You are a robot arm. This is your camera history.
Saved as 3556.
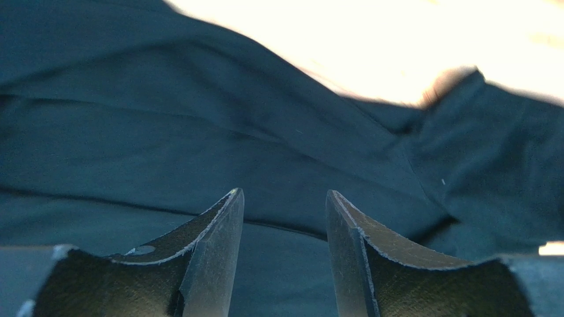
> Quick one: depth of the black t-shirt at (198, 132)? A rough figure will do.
Roughly 0.25m
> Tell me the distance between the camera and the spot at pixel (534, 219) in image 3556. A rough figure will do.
Roughly 0.34m
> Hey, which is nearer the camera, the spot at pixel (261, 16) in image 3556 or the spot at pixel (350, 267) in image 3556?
The spot at pixel (350, 267) in image 3556
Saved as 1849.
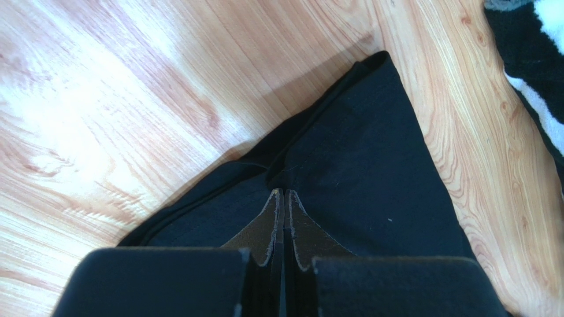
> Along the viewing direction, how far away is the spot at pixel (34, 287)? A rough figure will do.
Roughly 0.21m
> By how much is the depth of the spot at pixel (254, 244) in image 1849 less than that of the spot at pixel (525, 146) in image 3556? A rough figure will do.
0.24m
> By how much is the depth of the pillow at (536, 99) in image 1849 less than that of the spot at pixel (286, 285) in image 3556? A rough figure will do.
0.09m
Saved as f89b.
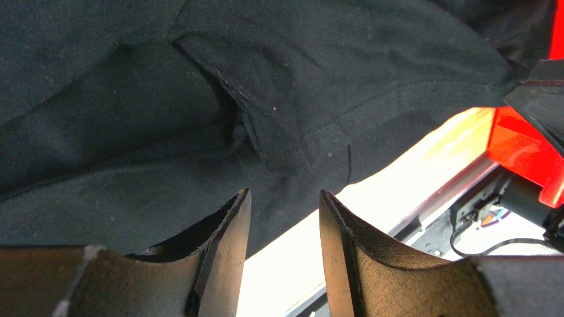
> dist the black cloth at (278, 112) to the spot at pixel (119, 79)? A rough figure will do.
Roughly 0.07m
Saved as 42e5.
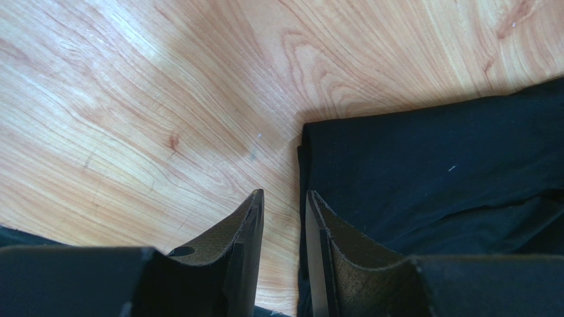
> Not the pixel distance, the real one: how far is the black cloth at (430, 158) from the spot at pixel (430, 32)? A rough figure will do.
Roughly 0.09m
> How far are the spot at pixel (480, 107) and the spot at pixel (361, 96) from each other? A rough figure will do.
Roughly 0.10m
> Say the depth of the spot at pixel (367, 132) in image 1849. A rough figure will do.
Roughly 0.22m
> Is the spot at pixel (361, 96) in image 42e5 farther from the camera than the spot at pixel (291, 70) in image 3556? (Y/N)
N
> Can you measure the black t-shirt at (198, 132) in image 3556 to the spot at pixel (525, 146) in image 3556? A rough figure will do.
Roughly 0.35m
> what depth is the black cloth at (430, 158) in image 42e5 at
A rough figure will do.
Roughly 0.22m
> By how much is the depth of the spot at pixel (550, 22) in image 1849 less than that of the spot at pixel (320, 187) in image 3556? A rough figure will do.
0.10m
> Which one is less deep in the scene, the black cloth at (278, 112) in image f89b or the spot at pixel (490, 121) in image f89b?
The black cloth at (278, 112) in image f89b
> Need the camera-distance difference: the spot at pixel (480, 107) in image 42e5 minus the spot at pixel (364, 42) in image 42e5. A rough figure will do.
Roughly 0.05m
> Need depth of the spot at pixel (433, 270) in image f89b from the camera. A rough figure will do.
Roughly 0.04m
